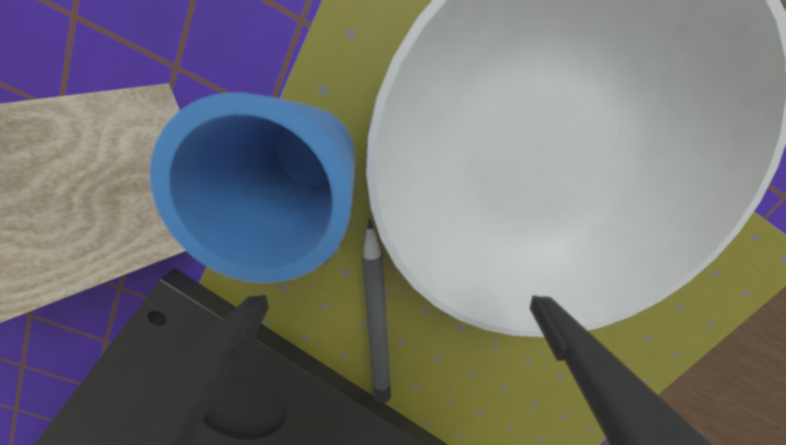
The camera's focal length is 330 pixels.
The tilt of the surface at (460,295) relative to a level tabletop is 60°.
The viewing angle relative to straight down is 21°.
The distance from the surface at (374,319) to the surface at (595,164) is 0.13 metres.
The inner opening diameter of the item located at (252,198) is 0.04 metres.
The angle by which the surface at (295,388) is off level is 0°.
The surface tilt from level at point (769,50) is 64°.
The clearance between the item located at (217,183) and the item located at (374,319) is 0.02 metres.
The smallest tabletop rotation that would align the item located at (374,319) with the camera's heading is 0°.
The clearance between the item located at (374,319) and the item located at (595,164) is 0.02 metres.
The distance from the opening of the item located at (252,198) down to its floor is 0.07 metres.
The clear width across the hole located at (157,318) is 0.01 metres.
